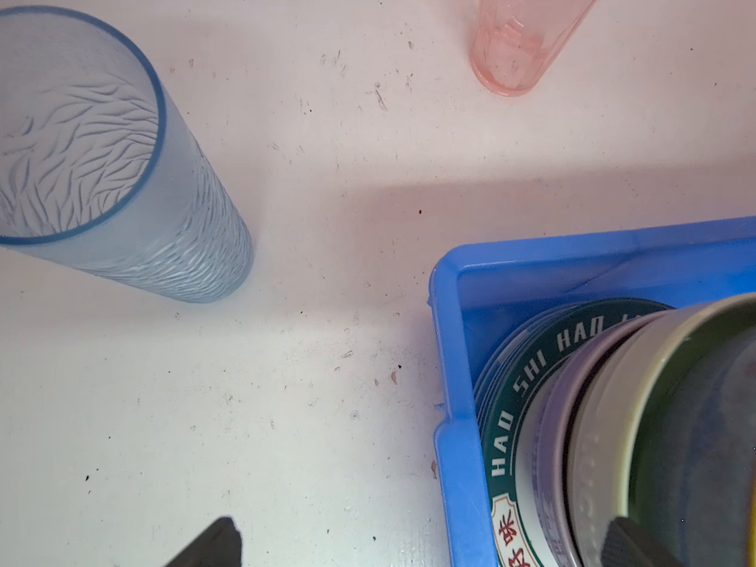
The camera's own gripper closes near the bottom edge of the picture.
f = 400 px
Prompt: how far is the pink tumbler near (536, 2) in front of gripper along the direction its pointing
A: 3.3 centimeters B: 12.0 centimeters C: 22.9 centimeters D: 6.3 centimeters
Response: C: 22.9 centimeters

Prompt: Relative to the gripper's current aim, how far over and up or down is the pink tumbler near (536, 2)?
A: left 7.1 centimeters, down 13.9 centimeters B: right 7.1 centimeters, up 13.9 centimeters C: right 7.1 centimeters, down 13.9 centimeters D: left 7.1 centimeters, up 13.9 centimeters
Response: B: right 7.1 centimeters, up 13.9 centimeters

